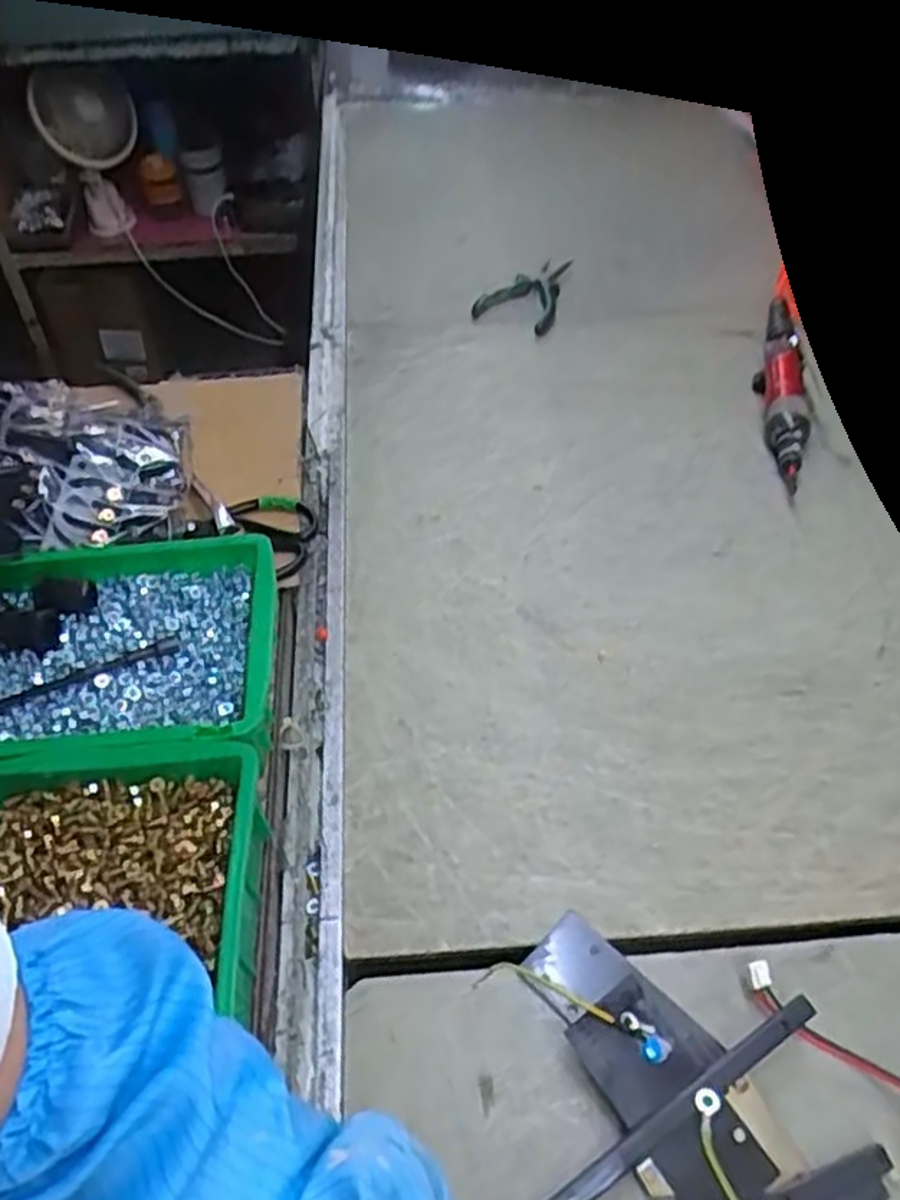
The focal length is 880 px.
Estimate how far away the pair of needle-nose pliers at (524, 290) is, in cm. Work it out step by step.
Opposite edges: (472, 320), (572, 260)
Actual size parallel to the image plane ≈ 13.7 cm
Size in the image = √((572 − 472)² + (320 − 260)²) = 117 px
Depth = focal length × actual size / size in the image = 880 × 13.7 / 117 = 103.0 cm
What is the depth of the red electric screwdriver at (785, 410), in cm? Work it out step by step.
Opposite edges: (768, 307), (797, 490)
Actual size parallel to the image plane ≈ 18.8 cm
Size in the image = √((797 − 768)² + (490 − 307)²) = 185 px
Depth = focal length × actual size / size in the image = 880 × 18.8 / 185 = 89.4 cm
